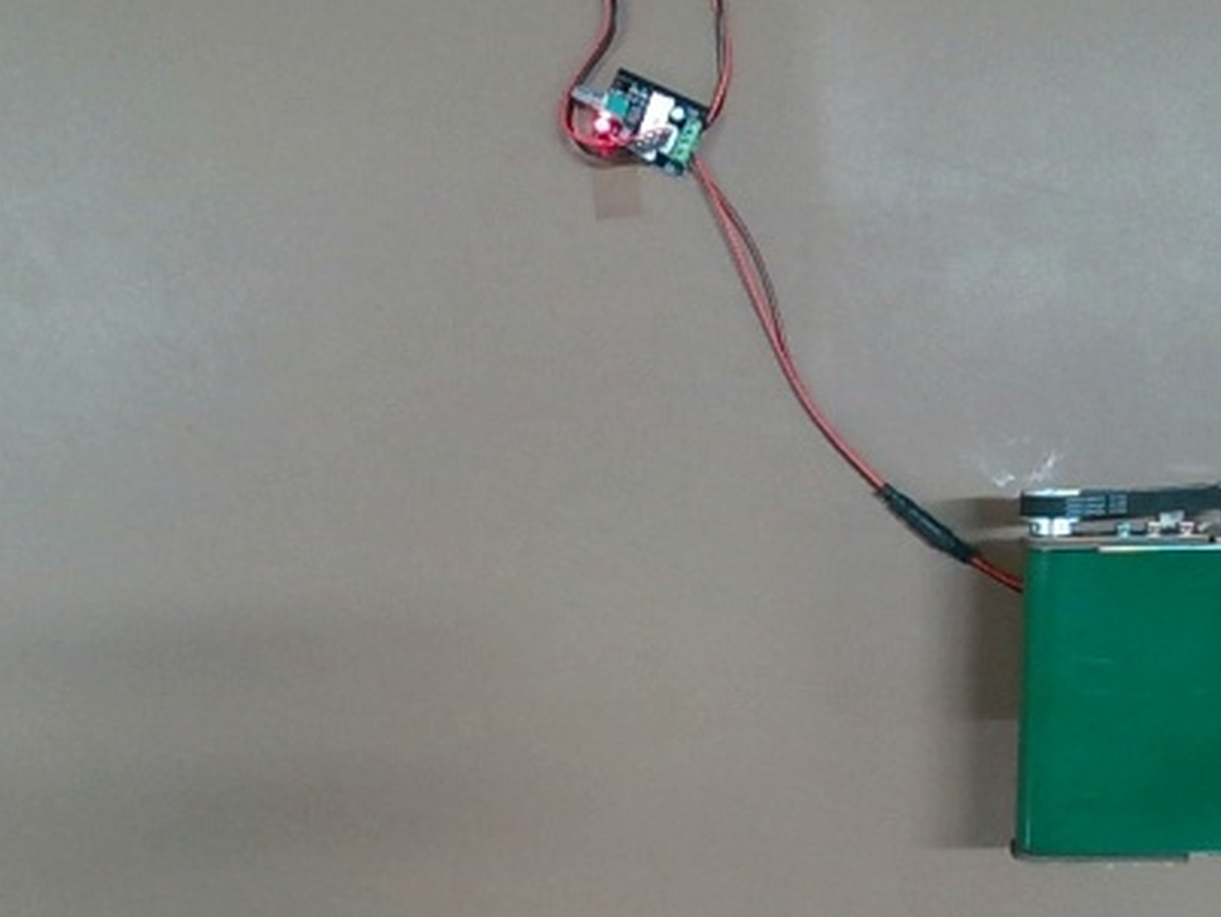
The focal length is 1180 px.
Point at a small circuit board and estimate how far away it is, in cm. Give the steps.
Location: (648, 122)
Endpoints: (582, 91), (698, 144)
Size in pixels = √((698 - 582)² + (144 - 91)²) = 128 px
Physical size ≈ 6.2 cm
Distance = focal length · physical size / size in pixels = 1180 · 6.2 / 128 = 57.2 cm
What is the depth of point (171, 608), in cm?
63.1
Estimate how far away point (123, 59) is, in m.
0.58
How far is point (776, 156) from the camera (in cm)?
57.9
